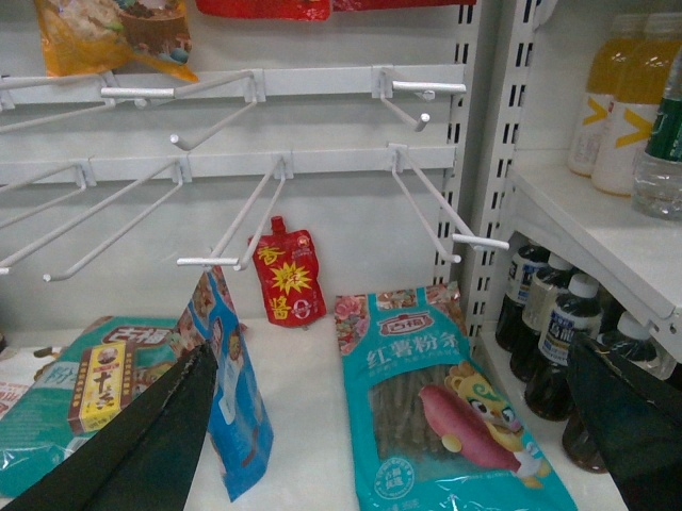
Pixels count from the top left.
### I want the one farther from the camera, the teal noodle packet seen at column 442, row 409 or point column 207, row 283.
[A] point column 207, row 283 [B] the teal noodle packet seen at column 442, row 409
[B]

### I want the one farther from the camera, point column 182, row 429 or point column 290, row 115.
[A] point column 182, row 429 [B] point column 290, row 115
[B]

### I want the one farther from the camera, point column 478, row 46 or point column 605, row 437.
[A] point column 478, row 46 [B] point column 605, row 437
[A]

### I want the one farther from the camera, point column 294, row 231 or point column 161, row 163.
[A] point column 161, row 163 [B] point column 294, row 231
[B]

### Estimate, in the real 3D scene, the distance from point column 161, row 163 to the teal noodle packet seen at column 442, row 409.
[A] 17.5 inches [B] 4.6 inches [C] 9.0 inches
[A]

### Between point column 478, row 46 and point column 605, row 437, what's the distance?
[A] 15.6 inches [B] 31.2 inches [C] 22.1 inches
[C]

